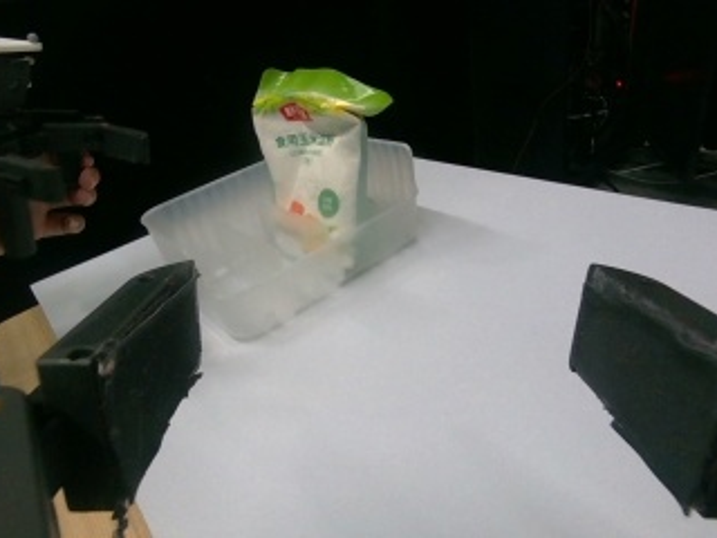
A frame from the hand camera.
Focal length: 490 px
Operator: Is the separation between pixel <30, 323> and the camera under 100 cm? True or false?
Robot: True.
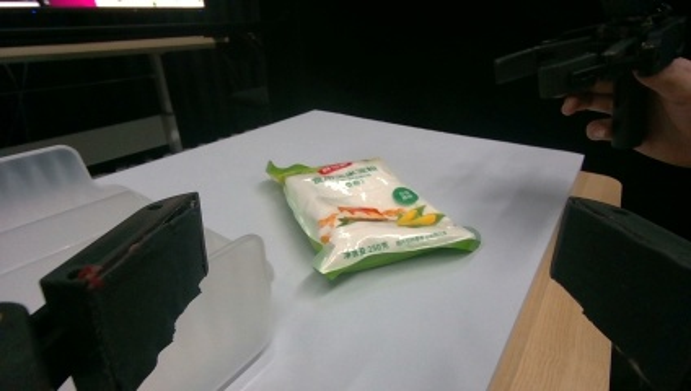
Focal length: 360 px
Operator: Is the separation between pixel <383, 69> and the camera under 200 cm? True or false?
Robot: True.
